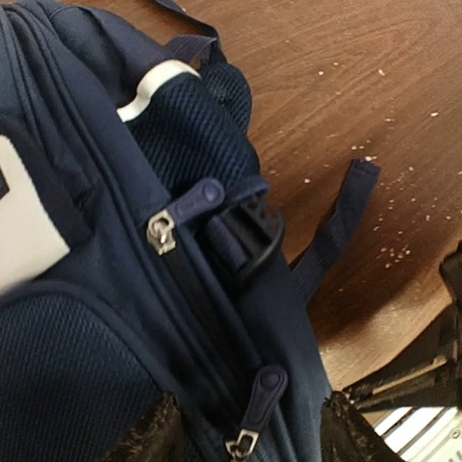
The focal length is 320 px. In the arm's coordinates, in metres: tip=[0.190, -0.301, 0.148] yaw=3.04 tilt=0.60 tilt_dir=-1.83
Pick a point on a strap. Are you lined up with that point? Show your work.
Strap: pixel (332, 238)
Where the gripper would land, going straight down: (230, 344)
Error right in the image ≈ 0.077 m
Error up in the image ≈ 0.079 m
Image right, in the arm's axes = (cos(yaw), sin(yaw)) = (cos(3.04), sin(3.04)) = (-0.995, 0.101)
Image up, in the arm's axes = (-sin(yaw), cos(yaw)) = (-0.101, -0.995)
Move = error right × image right + error up × image up = 0.077 × (-0.995, 0.101) + 0.079 × (-0.101, -0.995) = (-0.085, -0.071) m
New position = tip + move = (0.190, -0.301) + (-0.085, -0.071) = (0.105, -0.372) m
Length of the move = √((-0.085)² + (-0.071)²) = 0.111 m
Lined up (within 0.02 m)? 0.111 ≥ 0.02, so no
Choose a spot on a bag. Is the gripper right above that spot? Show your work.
Bag: pixel (167, 271)
Where the gripper would land, going straight down: (230, 344)
Error right in the image ≈ -0.031 m
Error up in the image ≈ 0.046 m
Image right, in the arm's axes = (cos(yaw), sin(yaw)) = (cos(3.04), sin(3.04)) = (-0.995, 0.101)
Image up, in the arm's axes = (-sin(yaw), cos(yaw)) = (-0.101, -0.995)
Move = error right × image right + error up × image up = -0.031 × (-0.995, 0.101) + 0.046 × (-0.101, -0.995) = (0.026, -0.049) m
New position = tip + move = (0.190, -0.301) + (0.026, -0.049) = (0.216, -0.350) m
Length of the move = √(0.026² + (-0.049)²) = 0.055 m
Lined up (within 0.02 m)? 0.055 ≥ 0.02, so no
